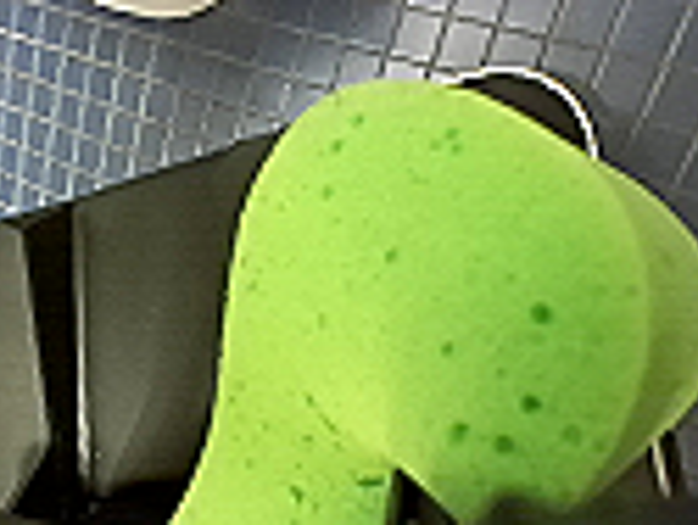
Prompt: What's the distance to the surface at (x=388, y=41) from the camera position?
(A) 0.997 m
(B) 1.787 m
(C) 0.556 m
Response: C

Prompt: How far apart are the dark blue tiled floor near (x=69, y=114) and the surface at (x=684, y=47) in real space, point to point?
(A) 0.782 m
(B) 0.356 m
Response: A

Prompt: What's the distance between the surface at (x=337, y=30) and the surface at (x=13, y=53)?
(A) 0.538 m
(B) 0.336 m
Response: A

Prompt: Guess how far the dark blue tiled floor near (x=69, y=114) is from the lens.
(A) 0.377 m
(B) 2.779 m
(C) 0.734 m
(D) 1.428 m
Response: C

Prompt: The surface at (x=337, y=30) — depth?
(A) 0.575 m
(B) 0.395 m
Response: A

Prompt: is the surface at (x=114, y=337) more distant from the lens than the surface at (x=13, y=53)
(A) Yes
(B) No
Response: B

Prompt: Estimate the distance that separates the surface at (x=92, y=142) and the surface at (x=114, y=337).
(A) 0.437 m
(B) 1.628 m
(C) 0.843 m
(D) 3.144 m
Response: A

